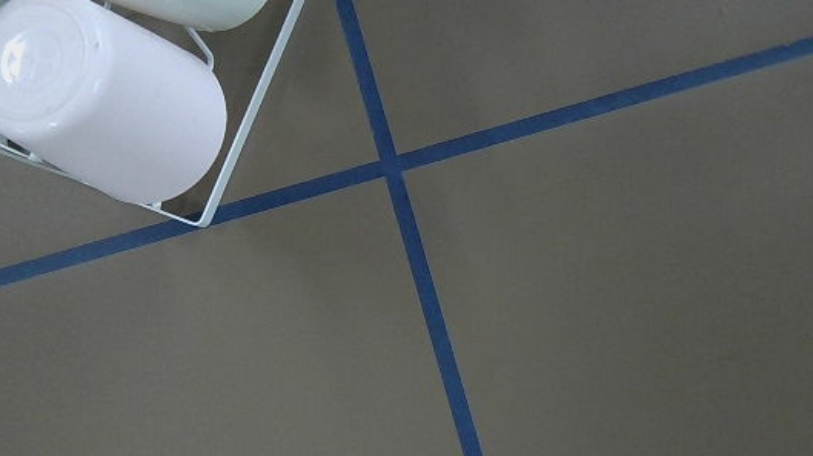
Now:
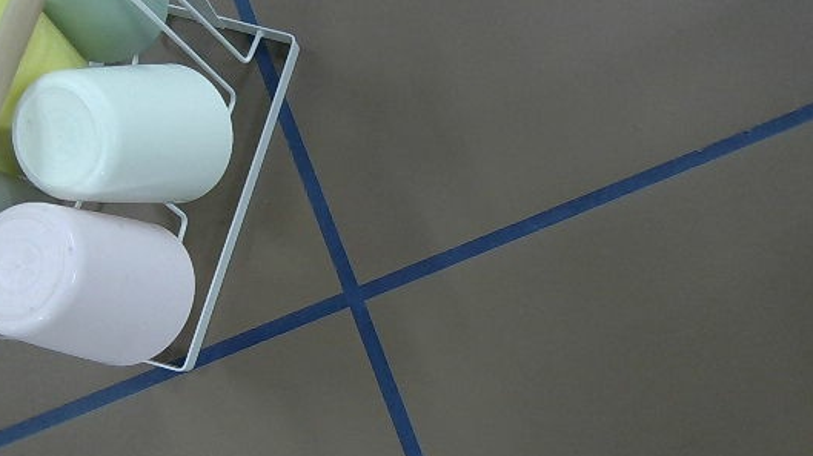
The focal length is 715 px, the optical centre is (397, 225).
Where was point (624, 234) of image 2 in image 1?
[694, 127]
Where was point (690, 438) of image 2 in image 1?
[736, 350]
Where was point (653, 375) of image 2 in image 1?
[706, 281]
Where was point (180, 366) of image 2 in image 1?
[195, 221]
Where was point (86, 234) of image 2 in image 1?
[115, 33]
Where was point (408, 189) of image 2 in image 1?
[461, 54]
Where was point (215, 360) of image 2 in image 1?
[234, 218]
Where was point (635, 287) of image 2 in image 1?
[698, 186]
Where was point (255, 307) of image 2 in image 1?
[282, 167]
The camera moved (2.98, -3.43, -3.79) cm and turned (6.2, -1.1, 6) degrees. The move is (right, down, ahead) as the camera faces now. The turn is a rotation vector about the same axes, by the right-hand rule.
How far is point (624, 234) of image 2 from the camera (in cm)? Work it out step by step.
Same point in image 1: (694, 127)
Lens distortion: small
Corrected for the turn = (694, 127) rotated by (-6.2, 1.1, -6) degrees = (699, 173)
Shift in x = 699 - 624 = 75 px
Pixels from centre = 699 - 397 = 302 px
Depth = (focal length * move right - pixels from centre * move ahead) / shift = (715 * 2.98 - 302 * (-3.79)) / 75 = (2130.7 - (-1144.58)) / 75 = 3275.28 / 75 = 43.7 cm
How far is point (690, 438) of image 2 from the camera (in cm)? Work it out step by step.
Same point in image 1: (736, 350)
Lens distortion: small
Corrected for the turn = (736, 350) rotated by (-6.2, 1.1, -6) degrees = (777, 395)
Shift in x = 777 - 690 = 87 px
Pixels from centre = 777 - 397 = 380 px
Depth = (focal length * move right - pixels from centre * move ahead) / shift = (715 * 2.98 - 380 * (-3.79)) / 87 = (2130.7 - (-1440.2)) / 87 = 3570.9 / 87 = 41.0 cm
